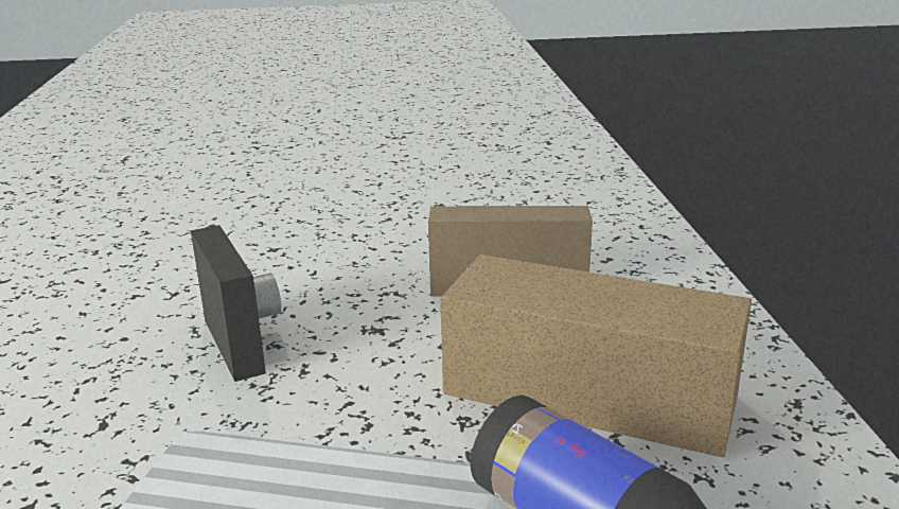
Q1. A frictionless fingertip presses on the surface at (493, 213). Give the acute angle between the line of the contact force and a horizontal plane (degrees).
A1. 90

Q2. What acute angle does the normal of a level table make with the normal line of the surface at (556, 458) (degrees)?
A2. 32

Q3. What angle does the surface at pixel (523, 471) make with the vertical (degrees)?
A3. 29

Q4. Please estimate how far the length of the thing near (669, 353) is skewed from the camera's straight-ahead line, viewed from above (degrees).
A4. 66

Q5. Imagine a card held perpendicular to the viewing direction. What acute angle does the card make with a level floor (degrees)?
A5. 65

